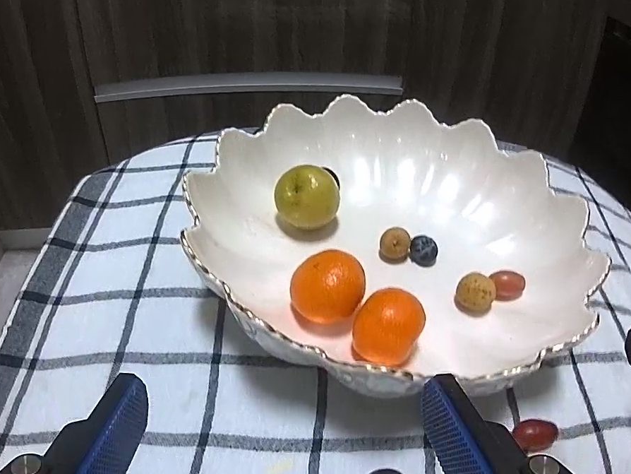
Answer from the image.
Q: Once the picture is given a quarter turn to the right, is the green-yellow round fruit @ (306, 196) positioned lower or higher than the blueberry?
A) lower
B) higher
A: B)
Q: To place a cup beside the green-yellow round fruit @ (306, 196) on the side away from the blueberry, should it go left or right of the green-yellow round fruit @ (306, 196) in the image?
A) right
B) left
A: B)
